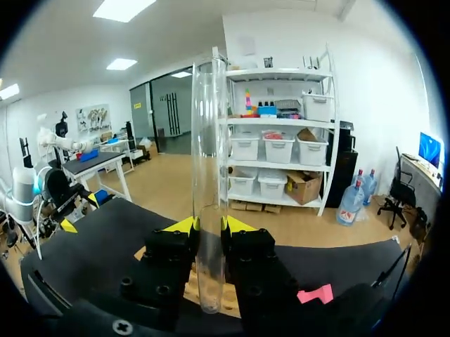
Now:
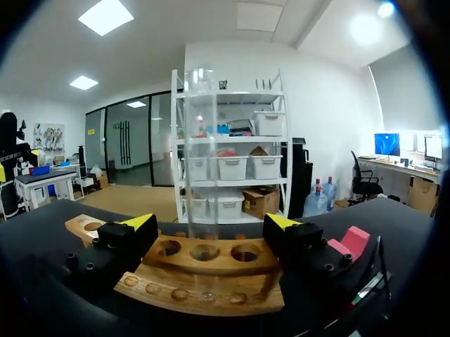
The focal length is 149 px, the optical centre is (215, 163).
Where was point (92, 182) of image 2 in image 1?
[141, 154]
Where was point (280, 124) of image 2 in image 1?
[327, 109]
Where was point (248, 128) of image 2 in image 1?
[296, 108]
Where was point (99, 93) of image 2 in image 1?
[140, 70]
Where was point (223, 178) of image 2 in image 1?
[268, 160]
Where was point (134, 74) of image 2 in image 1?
[174, 48]
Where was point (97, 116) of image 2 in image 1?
[141, 90]
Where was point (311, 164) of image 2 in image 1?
[356, 154]
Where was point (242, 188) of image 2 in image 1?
[286, 171]
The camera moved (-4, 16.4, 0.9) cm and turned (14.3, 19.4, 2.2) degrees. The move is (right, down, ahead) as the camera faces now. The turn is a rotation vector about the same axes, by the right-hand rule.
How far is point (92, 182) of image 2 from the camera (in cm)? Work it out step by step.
Match in image 1: (141, 154)
Lens distortion: too large to triangulate
Depth by eye ≈ 267.4 cm
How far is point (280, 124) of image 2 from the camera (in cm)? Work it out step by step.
Match in image 1: (327, 109)
Lens distortion: too large to triangulate
Depth by eye ≈ 127.0 cm
